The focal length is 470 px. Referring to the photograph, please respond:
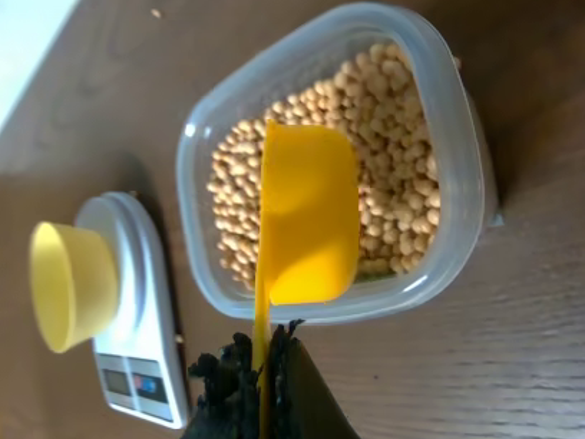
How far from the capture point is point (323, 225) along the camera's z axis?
14.1cm

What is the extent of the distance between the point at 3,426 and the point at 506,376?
3.498 ft

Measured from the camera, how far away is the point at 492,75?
8.41 inches

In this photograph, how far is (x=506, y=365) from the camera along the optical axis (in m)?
0.216

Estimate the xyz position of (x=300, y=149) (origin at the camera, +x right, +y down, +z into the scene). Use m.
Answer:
(0.002, -0.022, 0.148)

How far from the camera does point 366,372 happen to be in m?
0.270

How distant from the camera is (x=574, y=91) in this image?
0.193m

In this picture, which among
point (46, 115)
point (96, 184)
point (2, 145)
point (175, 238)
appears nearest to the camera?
point (175, 238)

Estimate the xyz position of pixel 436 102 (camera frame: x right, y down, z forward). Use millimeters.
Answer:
(46, -38, 154)

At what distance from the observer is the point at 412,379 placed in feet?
0.819

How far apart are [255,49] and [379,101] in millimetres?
153

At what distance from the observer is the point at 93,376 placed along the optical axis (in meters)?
0.559

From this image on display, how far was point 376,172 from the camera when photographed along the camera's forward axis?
0.202m

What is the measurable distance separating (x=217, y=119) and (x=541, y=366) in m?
0.190

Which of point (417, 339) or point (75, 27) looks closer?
point (417, 339)

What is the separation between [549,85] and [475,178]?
79 mm

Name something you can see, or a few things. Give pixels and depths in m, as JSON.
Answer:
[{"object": "beans", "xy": [392, 147], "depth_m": 0.197}, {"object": "scoop", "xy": [306, 208], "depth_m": 0.139}]

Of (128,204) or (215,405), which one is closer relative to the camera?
(215,405)
